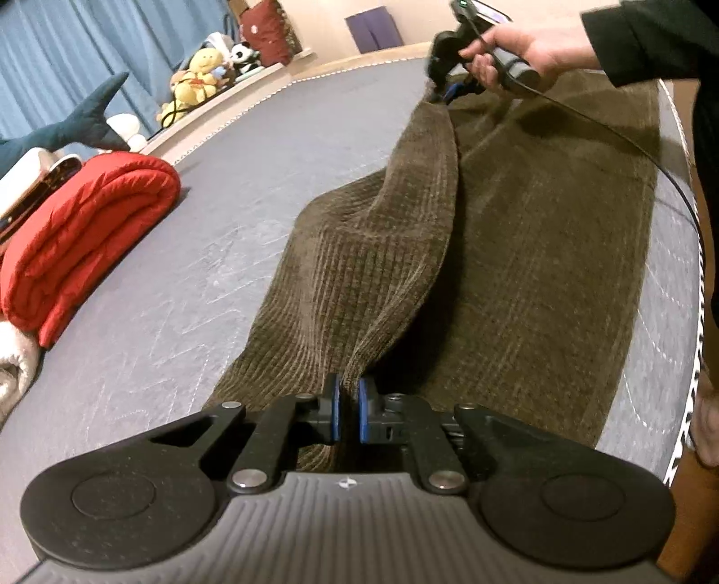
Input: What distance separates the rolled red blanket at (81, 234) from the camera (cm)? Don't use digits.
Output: Fifty-nine centimetres.
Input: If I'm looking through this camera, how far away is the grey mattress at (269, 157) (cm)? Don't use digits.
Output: Sixty-seven centimetres.
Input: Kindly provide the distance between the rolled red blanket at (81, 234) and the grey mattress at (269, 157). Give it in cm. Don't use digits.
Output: Forty-nine centimetres.
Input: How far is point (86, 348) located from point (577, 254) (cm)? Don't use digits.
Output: Seventy-four centimetres.
